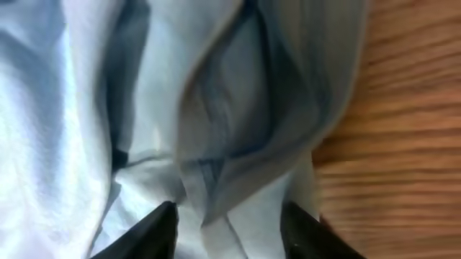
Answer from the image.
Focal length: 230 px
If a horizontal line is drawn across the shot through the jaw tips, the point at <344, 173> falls above it.
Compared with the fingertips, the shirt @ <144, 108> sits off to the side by 1.7 inches to the left.
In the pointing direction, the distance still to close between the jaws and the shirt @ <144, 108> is 1.6 inches.
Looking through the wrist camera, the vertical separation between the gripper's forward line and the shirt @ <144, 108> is 1.2 inches up.
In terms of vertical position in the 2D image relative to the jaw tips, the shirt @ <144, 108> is further up.
